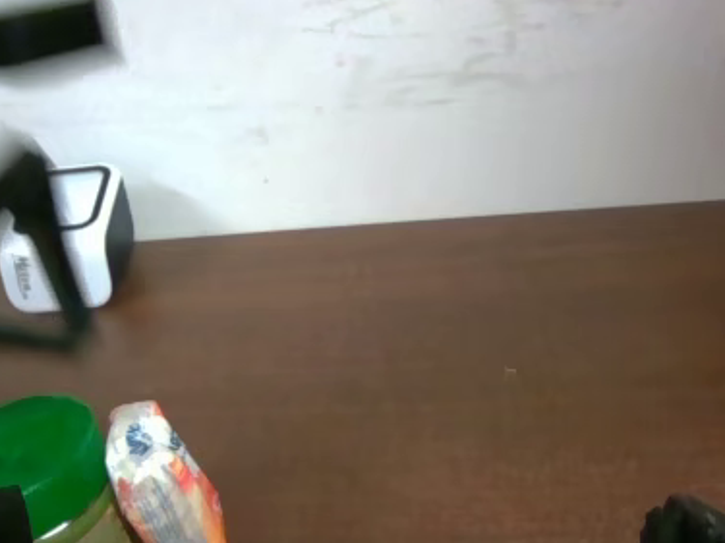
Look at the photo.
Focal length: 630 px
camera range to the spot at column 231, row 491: 328 millimetres
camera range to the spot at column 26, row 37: 204 millimetres
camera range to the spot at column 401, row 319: 473 millimetres
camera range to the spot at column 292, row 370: 424 millimetres
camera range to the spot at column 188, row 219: 633 millimetres
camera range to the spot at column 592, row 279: 512 millimetres
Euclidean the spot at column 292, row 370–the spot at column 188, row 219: 274 millimetres
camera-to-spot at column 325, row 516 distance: 309 millimetres
